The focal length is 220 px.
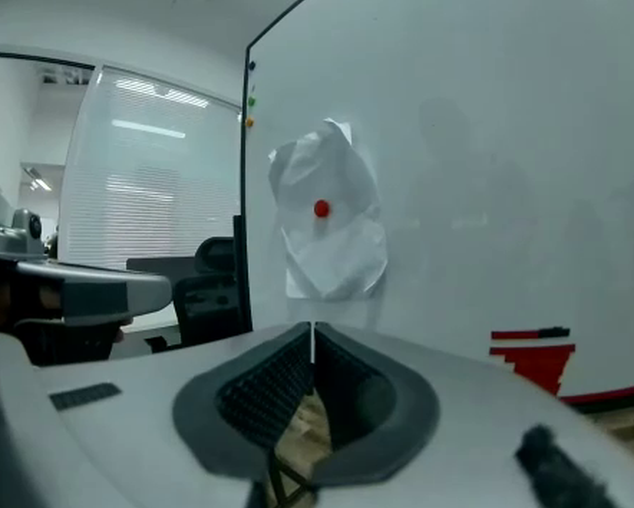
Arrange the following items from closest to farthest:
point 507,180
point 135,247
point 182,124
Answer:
point 507,180, point 135,247, point 182,124

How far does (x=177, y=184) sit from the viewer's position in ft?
4.578

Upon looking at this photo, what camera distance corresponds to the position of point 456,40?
0.183m

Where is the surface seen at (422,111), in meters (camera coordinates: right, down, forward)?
(0.146, -0.188, 0.237)

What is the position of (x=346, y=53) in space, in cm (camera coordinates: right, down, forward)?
(5.8, -36.4, 29.4)

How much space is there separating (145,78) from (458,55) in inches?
82.66

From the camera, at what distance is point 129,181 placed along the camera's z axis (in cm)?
113.9

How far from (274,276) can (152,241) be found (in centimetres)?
133.8

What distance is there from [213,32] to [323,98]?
2.510 m

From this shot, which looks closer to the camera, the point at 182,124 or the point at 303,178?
the point at 303,178

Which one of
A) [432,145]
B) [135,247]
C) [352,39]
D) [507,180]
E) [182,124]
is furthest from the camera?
[182,124]

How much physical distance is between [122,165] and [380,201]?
1.701 metres

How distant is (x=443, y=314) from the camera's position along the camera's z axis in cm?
25.3

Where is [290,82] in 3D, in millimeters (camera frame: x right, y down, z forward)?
(-59, -380, 388)

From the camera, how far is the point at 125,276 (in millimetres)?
110

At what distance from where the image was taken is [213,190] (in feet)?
5.302

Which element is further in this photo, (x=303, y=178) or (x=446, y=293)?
(x=303, y=178)

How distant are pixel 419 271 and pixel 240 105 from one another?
2.250 meters

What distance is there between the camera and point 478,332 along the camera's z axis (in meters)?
0.227

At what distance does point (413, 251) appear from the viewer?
0.271 meters

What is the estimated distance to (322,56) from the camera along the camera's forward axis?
32.8 centimetres

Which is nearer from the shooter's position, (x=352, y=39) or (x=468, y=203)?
(x=468, y=203)

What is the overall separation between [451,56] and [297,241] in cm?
38.8
